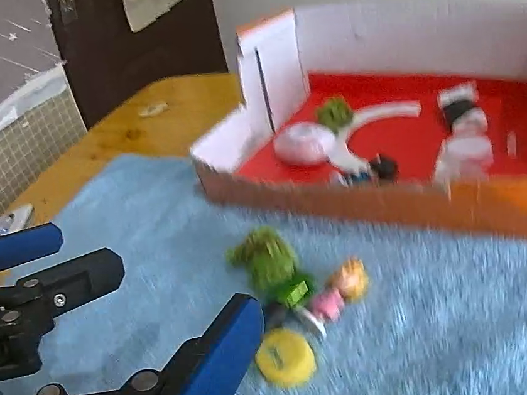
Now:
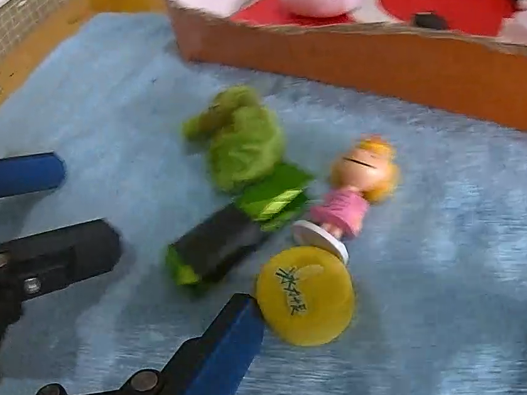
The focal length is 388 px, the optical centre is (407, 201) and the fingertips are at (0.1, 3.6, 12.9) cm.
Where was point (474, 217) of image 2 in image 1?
[421, 293]
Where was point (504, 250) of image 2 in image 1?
[443, 314]
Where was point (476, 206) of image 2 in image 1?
[422, 286]
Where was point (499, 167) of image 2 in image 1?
[435, 259]
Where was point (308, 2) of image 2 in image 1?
[297, 156]
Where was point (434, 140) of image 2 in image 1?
[395, 250]
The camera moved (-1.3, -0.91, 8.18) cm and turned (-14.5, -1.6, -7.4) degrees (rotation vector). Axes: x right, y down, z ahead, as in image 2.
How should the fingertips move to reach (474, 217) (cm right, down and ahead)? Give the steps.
Same point in image 1: (421, 293)
Lens distortion: small
With the camera's turn undone = (421, 293) rotated by (14.5, 1.6, 7.4) degrees = (426, 195)
Parallax in x = 426 − 474 = -48 px
Pixels from centre = 426 − 407 = 19 px
Depth = (focal length × move right − pixels from centre × move ahead) ÷ parallax = (388 × (-1.3) − 19 × 8.18) ÷ (-48) = (-504.4 − 155.42) ÷ (-48) = -659.82 ÷ (-48) = 13.7 cm
Right of the camera = (x − centre x) × depth ÷ focal length = (474 − 407) × 13.7 ÷ 388 = 2.4 cm
Down from the camera = (y − centre y) × depth ÷ focal length = (217 − 201) × 13.7 ÷ 388 = 0.6 cm
Offset = (right, down, depth) − fingertips = (2.4, 0.6, 13.7) − (0.1, 3.6, 12.9) = (2.3, -3.0, 0.8) cm
Would the fingertips close on that exact spot? no
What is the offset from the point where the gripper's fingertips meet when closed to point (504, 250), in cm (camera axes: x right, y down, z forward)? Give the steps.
Same point in image 1: (443, 314)
Lens distortion: small
With the camera's turn undone = (443, 314) rotated by (14.5, 1.6, 7.4) degrees = (444, 217)
Parallax in x = 444 − 504 = -60 px
Pixels from centre = 444 − 407 = 37 px
Depth = (focal length × move right − pixels from centre × move ahead) ÷ parallax = (388 × (-1.3) − 37 × 8.18) ÷ (-60) = (-504.4 − 302.66) ÷ (-60) = -807.06 ÷ (-60) = 13.5 cm
Right of the camera = (x − centre x) × depth ÷ focal length = (504 − 407) × 13.5 ÷ 388 = 3.4 cm
Down from the camera = (y − centre y) × depth ÷ focal length = (250 − 201) × 13.5 ÷ 388 = 1.7 cm
Offset = (right, down, depth) − fingertips = (3.4, 1.7, 13.5) − (0.1, 3.6, 12.9) = (3.3, -1.9, 0.6) cm
Would the fingertips close on that exact spot? maybe
